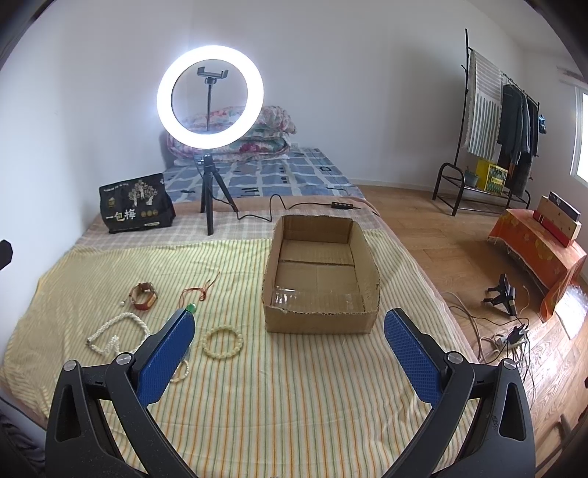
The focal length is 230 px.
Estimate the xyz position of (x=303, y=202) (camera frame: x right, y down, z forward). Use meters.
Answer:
(0.041, -0.128, 0.685)

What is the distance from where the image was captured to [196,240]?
51.5 centimetres

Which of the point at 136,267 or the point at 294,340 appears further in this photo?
the point at 136,267

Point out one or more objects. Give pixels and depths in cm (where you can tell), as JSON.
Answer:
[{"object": "clothes rack", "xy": [489, 121]}, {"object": "wooden floor", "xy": [459, 257], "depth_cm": 101.4}, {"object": "orange-covered stand", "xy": [540, 254]}, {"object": "bracelet", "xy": [222, 341]}, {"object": "open empty cardboard box", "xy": [320, 276], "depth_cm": 41.6}]

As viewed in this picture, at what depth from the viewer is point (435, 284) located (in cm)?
85.5

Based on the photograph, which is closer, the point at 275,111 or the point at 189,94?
the point at 275,111

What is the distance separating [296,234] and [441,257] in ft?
3.146

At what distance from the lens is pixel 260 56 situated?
1216 mm

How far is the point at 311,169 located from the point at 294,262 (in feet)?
2.622

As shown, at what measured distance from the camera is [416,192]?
1826 mm

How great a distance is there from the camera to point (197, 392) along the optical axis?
22.9cm

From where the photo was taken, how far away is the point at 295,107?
1.474 m

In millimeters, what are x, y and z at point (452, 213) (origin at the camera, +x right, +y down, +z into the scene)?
(1310, -254, 1464)

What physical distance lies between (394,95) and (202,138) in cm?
170.3

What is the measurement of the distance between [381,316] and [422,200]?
1.740 metres

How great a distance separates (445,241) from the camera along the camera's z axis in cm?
114.8

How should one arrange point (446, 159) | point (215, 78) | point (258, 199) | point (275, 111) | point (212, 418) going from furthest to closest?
point (446, 159) → point (275, 111) → point (258, 199) → point (215, 78) → point (212, 418)

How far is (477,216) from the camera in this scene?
1512 millimetres
